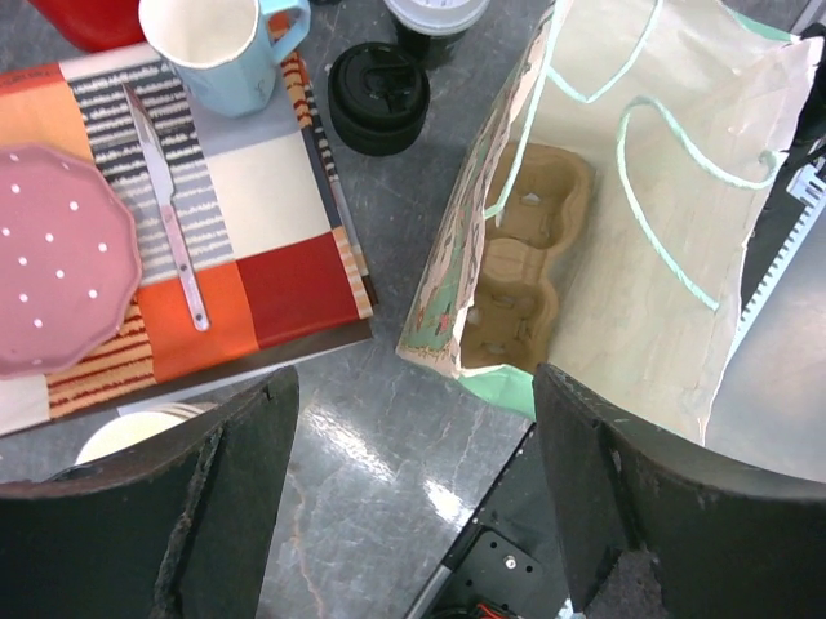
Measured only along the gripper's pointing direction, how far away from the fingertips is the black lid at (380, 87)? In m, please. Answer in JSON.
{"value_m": 0.339}
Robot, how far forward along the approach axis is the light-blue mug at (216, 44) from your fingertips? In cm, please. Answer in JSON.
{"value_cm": 33.2}
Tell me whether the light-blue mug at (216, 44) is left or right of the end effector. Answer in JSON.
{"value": "left"}
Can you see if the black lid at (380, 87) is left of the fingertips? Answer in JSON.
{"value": true}
